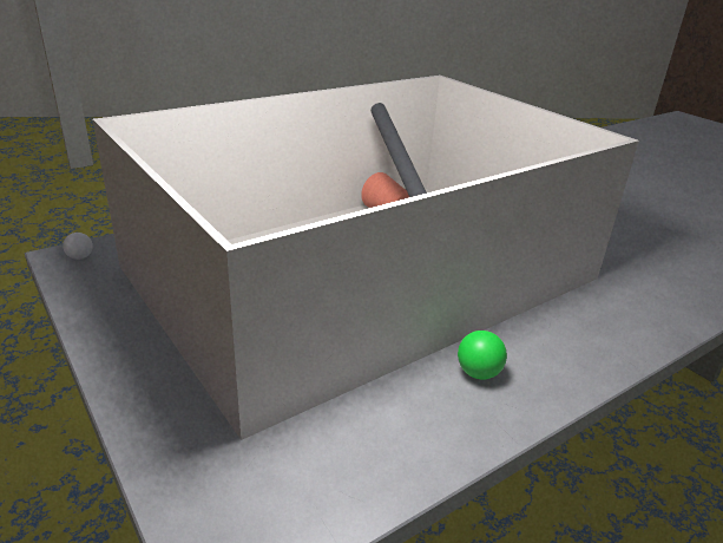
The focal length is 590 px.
Query: I need the depth offset of the spot at pixel (x=638, y=132) relative to the spot at pixel (x=425, y=182), please. Measure in centimeters.
Result: 41.8 cm
Query: Identify the one closer to the camera: the ball at (x=77, y=246) or the cup at (x=382, y=190).
Result: the ball
Query: Compute the depth of the spot at pixel (x=369, y=197) in camera coordinates. Measure in centimeters.
Result: 104.2 cm
Query: How far would I have to move to get from the spot at pixel (x=328, y=205) to the ball at (x=77, y=246) in a straight line (centimeters)?
Result: 40.7 cm
Query: So how far away from us is the spot at pixel (x=328, y=205) in this picture (centimeters)?
Result: 104.7 cm
Query: Work out how far the spot at pixel (x=230, y=488) is from the camera's viewpoint. Measure in centimeters.
Result: 55.3 cm
Query: Calculate the distance from the spot at pixel (x=286, y=177) to the cup at (x=382, y=190). Measure in centimeters.
Result: 16.9 cm
